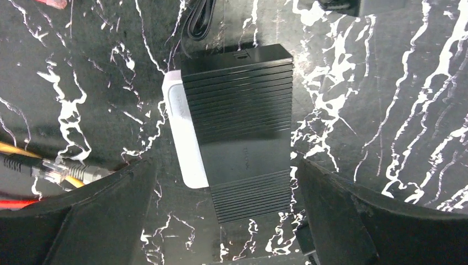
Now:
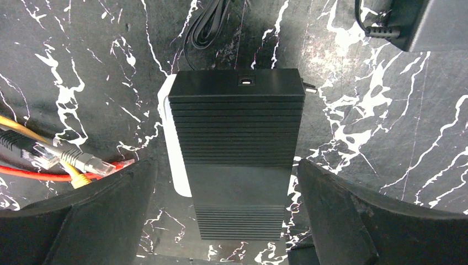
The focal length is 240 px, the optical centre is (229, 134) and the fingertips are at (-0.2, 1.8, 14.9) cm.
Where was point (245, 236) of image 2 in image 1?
[258, 210]
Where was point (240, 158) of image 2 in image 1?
[247, 127]
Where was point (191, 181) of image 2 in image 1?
[206, 161]
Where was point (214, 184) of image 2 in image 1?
[226, 159]
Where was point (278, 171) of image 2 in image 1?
[281, 134]
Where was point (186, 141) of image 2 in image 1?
[199, 118]
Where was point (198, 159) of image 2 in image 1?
[210, 135]
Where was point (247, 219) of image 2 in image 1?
[258, 191]
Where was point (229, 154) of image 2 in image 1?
[237, 125]
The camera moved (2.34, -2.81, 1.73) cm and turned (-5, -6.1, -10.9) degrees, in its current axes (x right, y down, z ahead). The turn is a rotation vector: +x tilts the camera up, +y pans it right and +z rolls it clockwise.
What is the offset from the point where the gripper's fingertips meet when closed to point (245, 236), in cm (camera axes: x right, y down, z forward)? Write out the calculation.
Same point in image 1: (258, 210)
Lens distortion: small
Corrected for the turn = (258, 210) rotated by (5, 6.1, 10.9) degrees = (270, 195)
Disparity in y = 195 - 236 = -41 px
Pixels from centre = 195 - 134 = 61 px
Depth = (focal length * move down - pixels from centre * move ahead) / disparity = (240 * (-2.81) - 61 * 1.73) / (-41) = (-674.4 - 105.53) / (-41) = -779.93 / (-41) = 19.0 cm
Right of the camera = (x - centre x) * depth / focal length = (245 - 229) * 19.0 / 240 = 1.3 cm
Down from the camera = (y - centre y) * depth / focal length = (236 - 134) * 19.0 / 240 = 8.1 cm
From the fingertips = (right, down, depth) - fingertips = (1.3, 8.1, 19.0) - (-0.2, 1.8, 14.9) = (1.5, 6.3, 4.1) cm
Is that point where the fingertips would close? no
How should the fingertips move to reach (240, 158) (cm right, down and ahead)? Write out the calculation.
Same point in image 1: (247, 127)
Lens distortion: small
Corrected for the turn = (247, 127) rotated by (5, 6.1, 10.9) degrees = (276, 112)
Disparity in y = 112 - 158 = -46 px
Pixels from centre = 112 - 134 = -22 px
Depth = (focal length * move down - pixels from centre * move ahead) / disparity = (240 * (-2.81) - (-22) * 1.73) / (-46) = (-674.4 - (-38.06)) / (-46) = -636.34 / (-46) = 13.8 cm
Right of the camera = (x - centre x) * depth / focal length = (240 - 229) * 13.8 / 240 = 0.6 cm
Down from the camera = (y - centre y) * depth / focal length = (158 - 134) * 13.8 / 240 = 1.4 cm
From the fingertips = (right, down, depth) - fingertips = (0.6, 1.4, 13.8) - (-0.2, 1.8, 14.9) = (0.8, -0.4, -1.1) cm
Is that point where the fingertips would close? maybe
